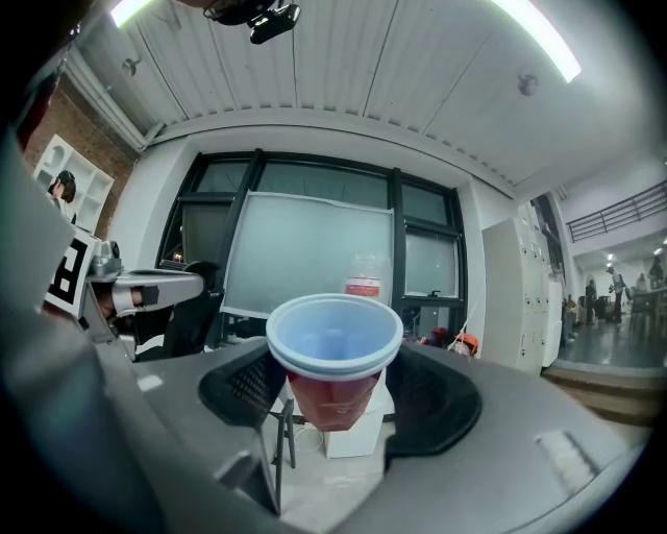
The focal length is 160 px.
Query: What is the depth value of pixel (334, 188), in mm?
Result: 1734 mm
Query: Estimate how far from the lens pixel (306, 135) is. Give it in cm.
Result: 137.4 cm
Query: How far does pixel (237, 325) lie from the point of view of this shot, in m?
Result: 1.361 m
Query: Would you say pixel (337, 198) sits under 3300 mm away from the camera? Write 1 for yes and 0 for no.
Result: 1
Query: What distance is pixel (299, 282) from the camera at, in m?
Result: 1.432 m
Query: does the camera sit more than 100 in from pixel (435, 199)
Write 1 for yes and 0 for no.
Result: 0
